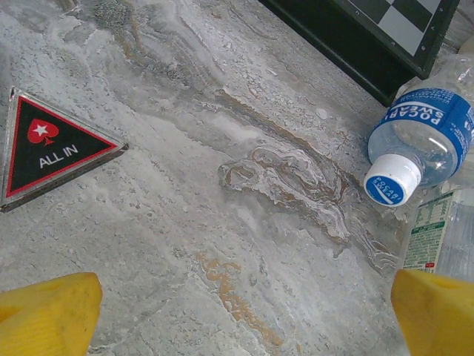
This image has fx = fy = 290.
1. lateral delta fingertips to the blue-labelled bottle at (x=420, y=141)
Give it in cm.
right: 11.7
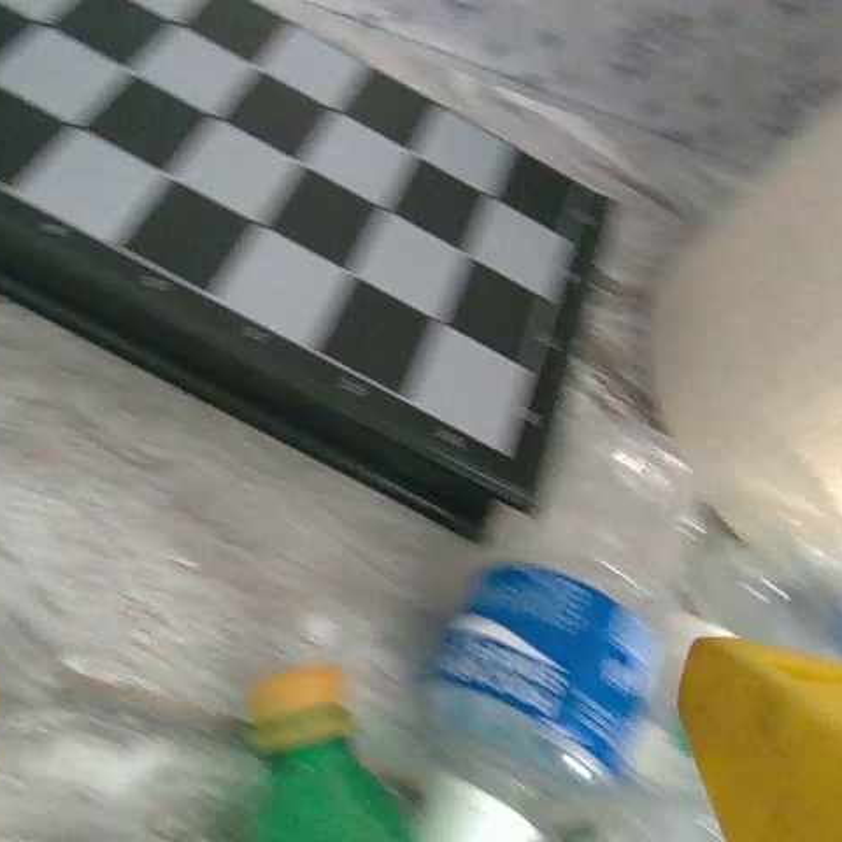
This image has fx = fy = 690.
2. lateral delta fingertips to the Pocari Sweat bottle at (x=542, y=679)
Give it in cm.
right: 6.2
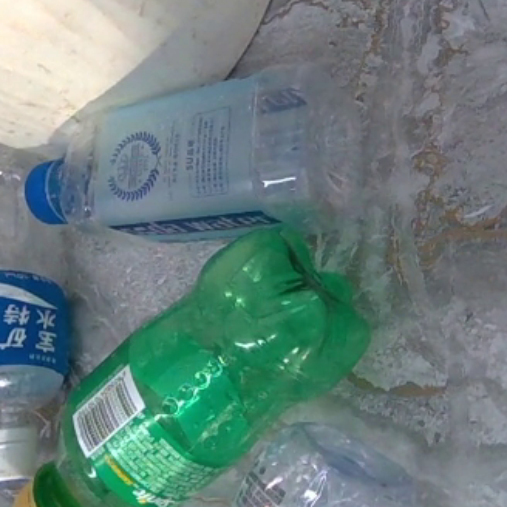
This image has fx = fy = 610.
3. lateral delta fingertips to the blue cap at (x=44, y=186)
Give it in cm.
left: 9.6
